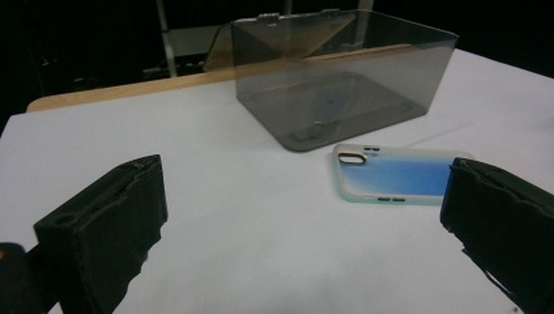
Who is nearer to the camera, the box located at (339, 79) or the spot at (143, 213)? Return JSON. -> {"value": "spot at (143, 213)"}
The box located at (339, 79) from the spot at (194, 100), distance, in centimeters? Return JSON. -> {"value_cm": 21.1}
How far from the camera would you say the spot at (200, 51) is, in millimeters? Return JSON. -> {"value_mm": 1696}
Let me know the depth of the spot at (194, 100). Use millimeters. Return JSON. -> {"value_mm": 385}
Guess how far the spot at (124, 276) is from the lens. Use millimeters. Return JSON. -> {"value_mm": 68}
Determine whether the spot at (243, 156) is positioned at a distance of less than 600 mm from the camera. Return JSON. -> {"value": true}
